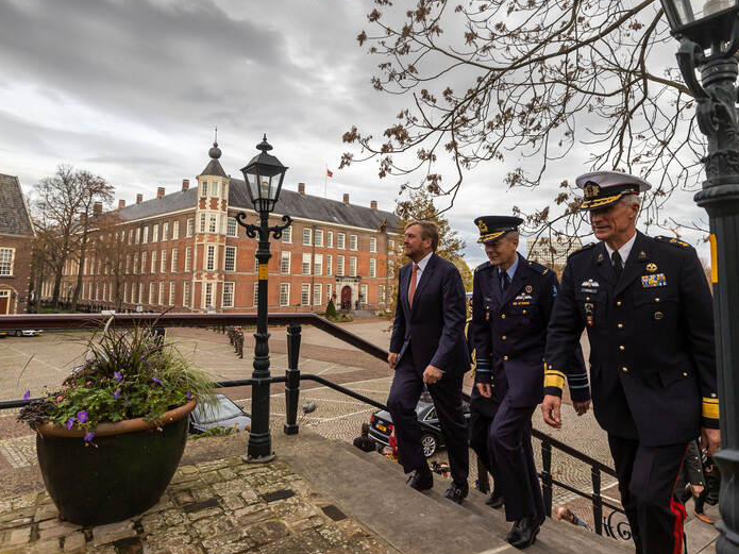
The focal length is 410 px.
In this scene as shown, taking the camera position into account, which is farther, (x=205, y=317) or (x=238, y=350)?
(x=238, y=350)

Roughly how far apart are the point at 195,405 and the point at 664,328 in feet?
8.88

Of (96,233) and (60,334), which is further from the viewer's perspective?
(96,233)

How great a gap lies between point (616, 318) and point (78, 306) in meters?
56.2

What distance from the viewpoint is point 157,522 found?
7.65 feet

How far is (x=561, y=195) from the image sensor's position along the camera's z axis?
4.81 meters

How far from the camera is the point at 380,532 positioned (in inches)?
90.5

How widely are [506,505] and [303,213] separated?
49.6m

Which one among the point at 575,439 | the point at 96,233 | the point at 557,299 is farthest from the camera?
the point at 96,233

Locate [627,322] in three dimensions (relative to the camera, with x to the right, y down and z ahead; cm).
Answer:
(133, 24, 213)

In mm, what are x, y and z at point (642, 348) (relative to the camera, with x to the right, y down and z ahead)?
(1361, 357, 2065)

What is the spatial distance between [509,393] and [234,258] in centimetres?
4393

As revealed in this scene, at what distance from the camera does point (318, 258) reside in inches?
1999

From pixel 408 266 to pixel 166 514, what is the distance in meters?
2.51

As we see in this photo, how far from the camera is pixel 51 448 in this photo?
88.3 inches

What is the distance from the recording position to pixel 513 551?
2117mm

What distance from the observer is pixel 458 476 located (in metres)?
3.11

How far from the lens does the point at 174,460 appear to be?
8.37 feet

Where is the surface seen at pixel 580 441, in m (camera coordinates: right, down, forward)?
(6.08, 4.77, 11.94)

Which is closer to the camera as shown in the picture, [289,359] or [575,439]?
[289,359]

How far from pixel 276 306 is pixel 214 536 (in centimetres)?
4526

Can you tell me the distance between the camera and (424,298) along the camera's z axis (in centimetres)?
336

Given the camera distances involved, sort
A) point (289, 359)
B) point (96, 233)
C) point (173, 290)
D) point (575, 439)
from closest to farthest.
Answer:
point (289, 359) → point (575, 439) → point (96, 233) → point (173, 290)
